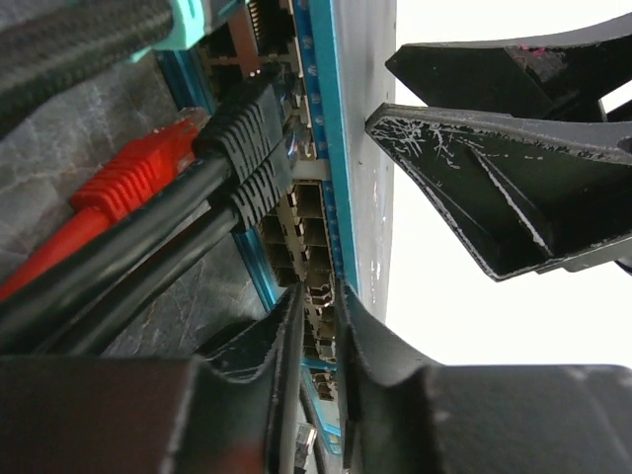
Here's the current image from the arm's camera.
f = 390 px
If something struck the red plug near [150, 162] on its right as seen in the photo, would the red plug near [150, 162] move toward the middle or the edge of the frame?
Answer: the edge
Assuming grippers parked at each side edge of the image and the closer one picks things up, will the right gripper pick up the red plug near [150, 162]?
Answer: no
